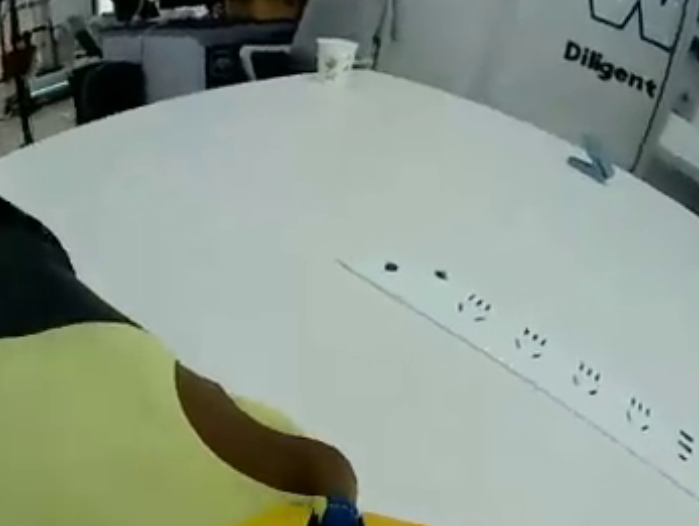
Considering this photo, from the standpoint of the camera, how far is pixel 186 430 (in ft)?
0.500

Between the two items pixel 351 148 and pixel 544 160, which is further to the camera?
pixel 544 160

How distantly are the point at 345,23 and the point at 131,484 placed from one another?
2197 millimetres

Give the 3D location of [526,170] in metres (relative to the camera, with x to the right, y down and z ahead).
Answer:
(0.227, -0.123, 0.507)

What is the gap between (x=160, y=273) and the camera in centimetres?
25.3

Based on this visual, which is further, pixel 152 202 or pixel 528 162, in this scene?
pixel 528 162

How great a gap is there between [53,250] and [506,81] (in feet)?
8.083

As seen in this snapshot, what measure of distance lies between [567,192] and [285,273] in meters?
0.384

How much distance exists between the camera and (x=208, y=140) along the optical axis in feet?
1.463

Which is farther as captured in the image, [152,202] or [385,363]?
[152,202]

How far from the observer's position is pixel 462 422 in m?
0.193

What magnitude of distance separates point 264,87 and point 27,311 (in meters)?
0.575

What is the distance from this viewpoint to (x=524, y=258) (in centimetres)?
32.5

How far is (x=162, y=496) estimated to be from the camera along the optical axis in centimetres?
12.8

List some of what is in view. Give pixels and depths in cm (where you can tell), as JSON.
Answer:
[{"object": "lettered wall", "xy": [643, 17]}, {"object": "table", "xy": [462, 198], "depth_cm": 39.6}, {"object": "paper cup", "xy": [335, 57], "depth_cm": 68.4}]

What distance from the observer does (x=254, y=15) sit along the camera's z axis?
5.991ft

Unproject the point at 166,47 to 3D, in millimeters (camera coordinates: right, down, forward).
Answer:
(-903, -1139, 1843)

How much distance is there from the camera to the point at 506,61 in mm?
2129
